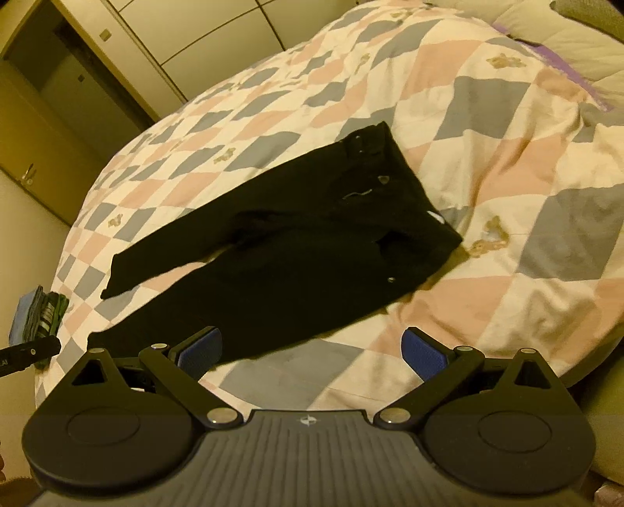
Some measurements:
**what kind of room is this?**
a bedroom

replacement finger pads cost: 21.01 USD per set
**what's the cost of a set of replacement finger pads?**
A set of replacement finger pads costs 21.01 USD.

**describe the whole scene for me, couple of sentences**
A pair of black trousers is spread out on a bed with a pink, grey and cream diamond-patterned cover. A gripper with two blue-padded fingers sits at the bottom of the view, and there's a door at the upper left with pale panelled cabinet fronts beside it. Some folded dark cloth is at the left edge.

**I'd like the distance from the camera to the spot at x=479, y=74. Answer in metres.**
0.354 m.

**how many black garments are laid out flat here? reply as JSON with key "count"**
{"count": 1}

